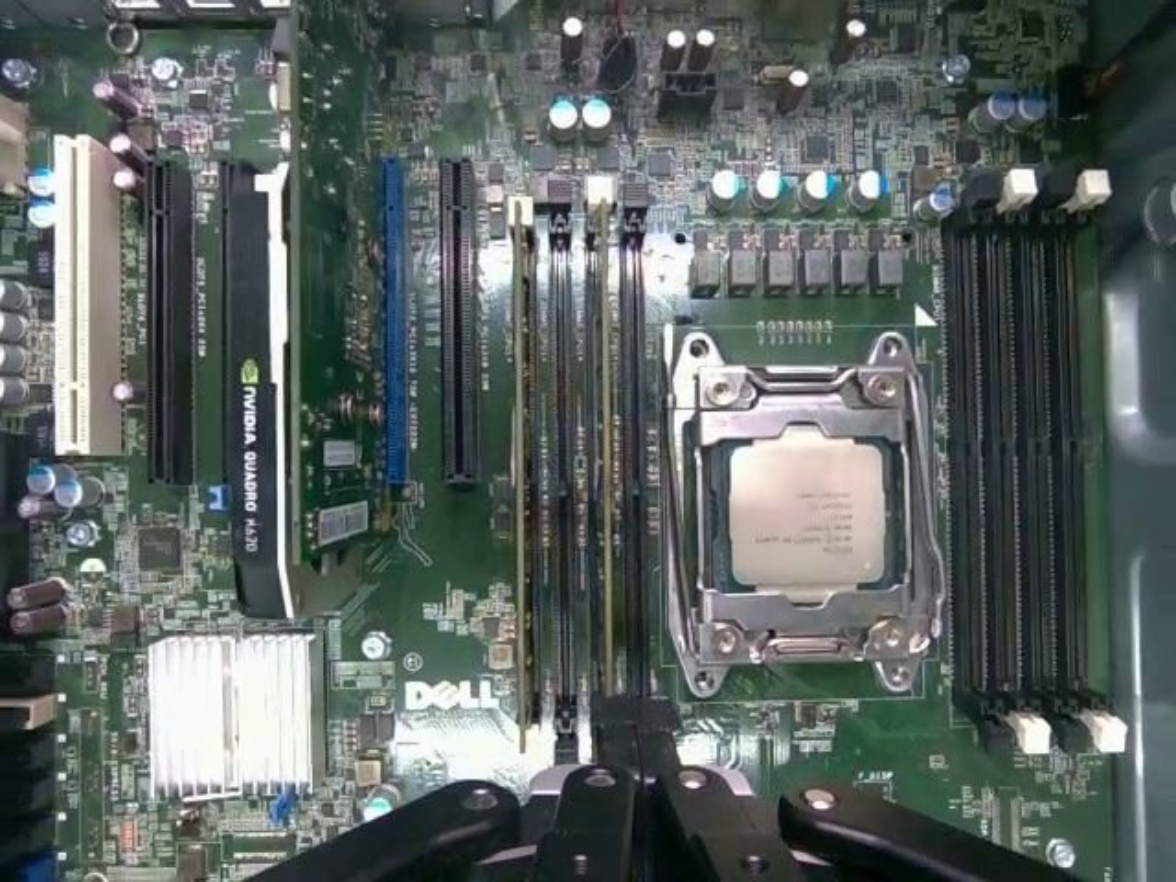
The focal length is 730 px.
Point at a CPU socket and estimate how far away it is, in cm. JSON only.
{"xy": [803, 506], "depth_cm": 20.1}
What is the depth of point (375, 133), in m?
0.190
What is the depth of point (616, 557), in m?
0.205
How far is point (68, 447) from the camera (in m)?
0.190
